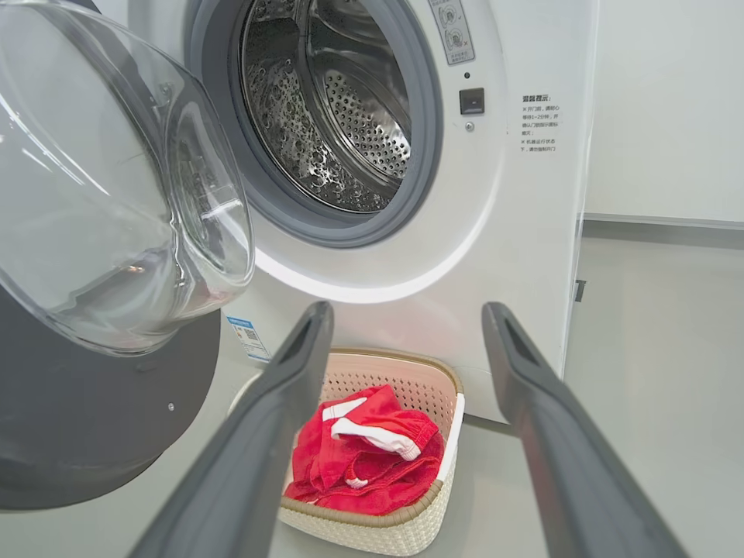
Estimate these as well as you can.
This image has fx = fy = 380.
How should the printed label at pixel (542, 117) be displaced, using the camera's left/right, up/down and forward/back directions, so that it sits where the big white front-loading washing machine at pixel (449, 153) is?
Left: 6.1 cm; down: 0.7 cm; forward: 6.7 cm
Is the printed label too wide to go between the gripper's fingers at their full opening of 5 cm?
No
